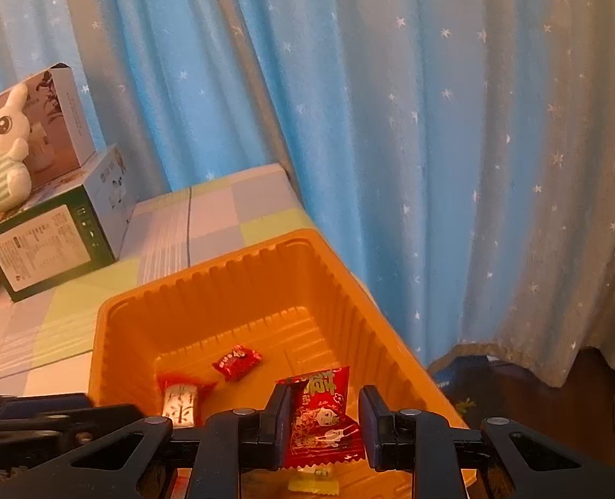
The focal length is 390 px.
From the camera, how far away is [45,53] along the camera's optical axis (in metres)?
0.664

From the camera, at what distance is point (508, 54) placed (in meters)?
0.645

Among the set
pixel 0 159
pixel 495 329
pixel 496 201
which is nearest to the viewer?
pixel 0 159

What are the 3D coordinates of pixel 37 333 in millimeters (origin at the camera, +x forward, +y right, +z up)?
(426, -349, -96)

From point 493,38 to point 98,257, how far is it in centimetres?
78.1

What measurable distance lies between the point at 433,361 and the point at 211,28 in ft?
3.370

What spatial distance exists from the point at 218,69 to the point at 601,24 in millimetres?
767

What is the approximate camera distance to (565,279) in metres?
0.871

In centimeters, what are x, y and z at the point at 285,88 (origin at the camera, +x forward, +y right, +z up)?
(72.2, -4.4, 30.8)

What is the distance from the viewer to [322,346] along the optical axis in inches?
13.17

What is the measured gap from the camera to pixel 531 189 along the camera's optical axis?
0.808 meters

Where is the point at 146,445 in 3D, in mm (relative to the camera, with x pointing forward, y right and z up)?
(73, -35, -40)

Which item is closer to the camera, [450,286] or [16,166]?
[16,166]

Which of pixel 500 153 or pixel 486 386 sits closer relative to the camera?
pixel 500 153

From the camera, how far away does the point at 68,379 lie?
35.4 cm

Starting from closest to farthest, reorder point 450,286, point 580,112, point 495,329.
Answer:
1. point 580,112
2. point 450,286
3. point 495,329

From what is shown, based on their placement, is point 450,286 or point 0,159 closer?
point 0,159

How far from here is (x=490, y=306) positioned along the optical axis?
101.7cm

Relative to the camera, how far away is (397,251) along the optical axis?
2.909 ft

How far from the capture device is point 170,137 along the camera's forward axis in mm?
782

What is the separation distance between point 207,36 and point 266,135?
241 mm

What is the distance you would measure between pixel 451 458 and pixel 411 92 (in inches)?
28.22

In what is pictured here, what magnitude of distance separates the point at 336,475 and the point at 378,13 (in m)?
0.697
